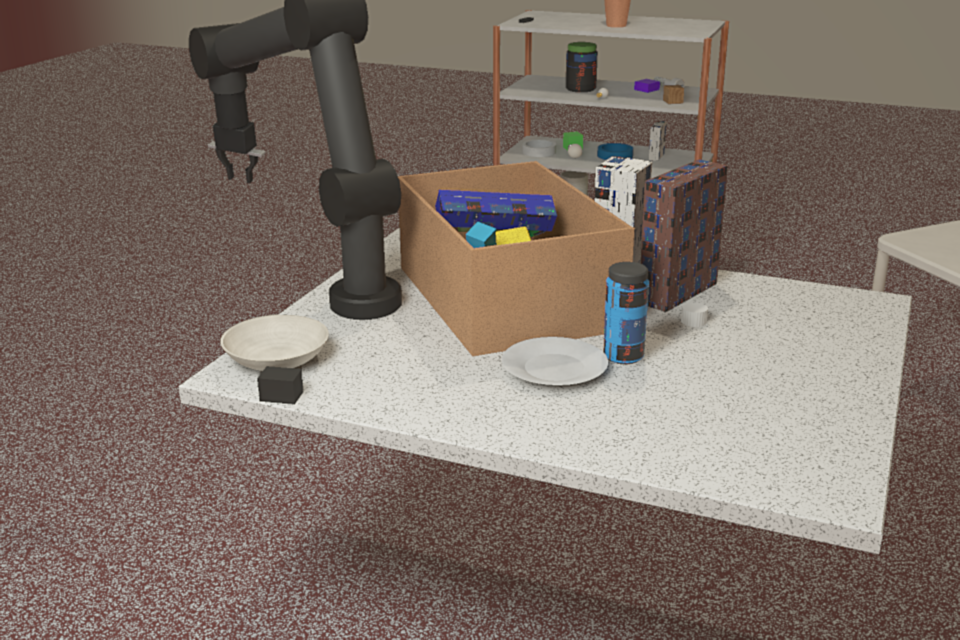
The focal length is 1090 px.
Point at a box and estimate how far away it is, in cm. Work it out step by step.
Pixel: (496, 209)
Edge pixels: (435, 207), (556, 213)
Apparent size = √((556 − 435)² + (213 − 207)²) = 121 px
True size ≈ 20.2 cm
Distance from the camera = focal length × true size / apparent size = 1090 × 20.2 / 121 = 182.0 cm
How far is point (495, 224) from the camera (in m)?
1.804
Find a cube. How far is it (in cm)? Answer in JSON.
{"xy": [481, 236], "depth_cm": 169.2}
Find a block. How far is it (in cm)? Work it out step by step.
Pixel: (280, 385)
Edge pixels: (257, 383), (302, 387)
Apparent size = √((302 − 257)² + (387 − 383)²) = 45 px
True size ≈ 6.2 cm
Distance from the camera = focal length × true size / apparent size = 1090 × 6.2 / 45 = 150.2 cm
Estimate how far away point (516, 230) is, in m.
1.788
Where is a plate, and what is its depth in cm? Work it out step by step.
Pixel: (554, 361)
Edge pixels: (502, 361), (607, 361)
Apparent size = 607 − 502 = 105 px
True size ≈ 15.2 cm
Distance from the camera = focal length × true size / apparent size = 1090 × 15.2 / 105 = 157.8 cm
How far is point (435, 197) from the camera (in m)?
1.917
